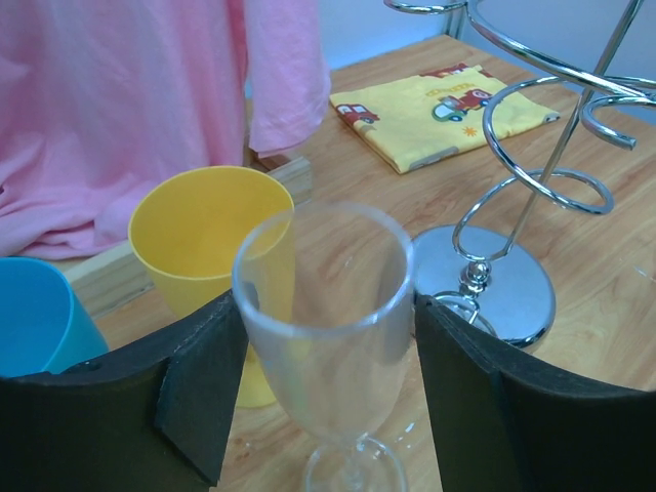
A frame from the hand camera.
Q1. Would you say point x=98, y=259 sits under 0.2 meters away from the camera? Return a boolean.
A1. false

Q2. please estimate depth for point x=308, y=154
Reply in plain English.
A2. 0.518 meters, roughly.

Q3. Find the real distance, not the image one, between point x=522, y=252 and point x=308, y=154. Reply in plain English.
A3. Somewhere around 0.283 meters.

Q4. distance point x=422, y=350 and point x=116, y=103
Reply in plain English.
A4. Close to 0.363 meters.

